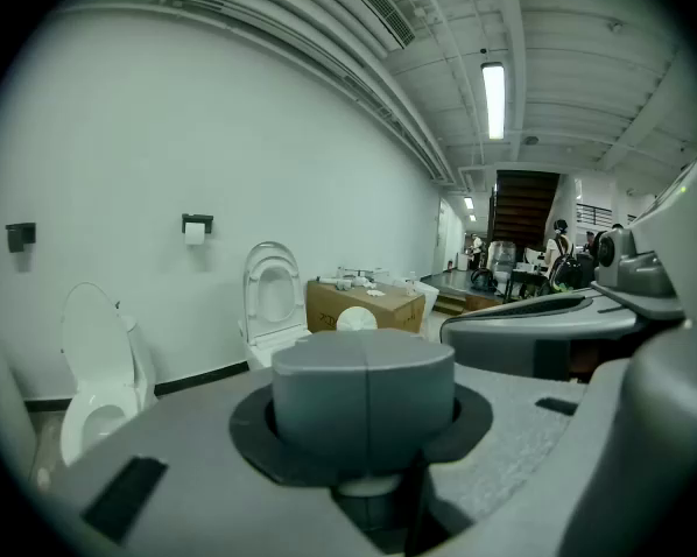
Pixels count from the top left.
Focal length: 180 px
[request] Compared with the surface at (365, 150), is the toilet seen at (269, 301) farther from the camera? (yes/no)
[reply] No.
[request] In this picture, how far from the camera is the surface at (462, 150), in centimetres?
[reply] 226.7 cm.
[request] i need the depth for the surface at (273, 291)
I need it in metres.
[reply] 1.025 m.
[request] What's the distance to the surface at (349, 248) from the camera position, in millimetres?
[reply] 1784 mm.
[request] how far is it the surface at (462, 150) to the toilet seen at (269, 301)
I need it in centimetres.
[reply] 359.0 cm.
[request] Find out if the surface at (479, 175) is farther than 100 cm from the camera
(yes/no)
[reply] Yes.
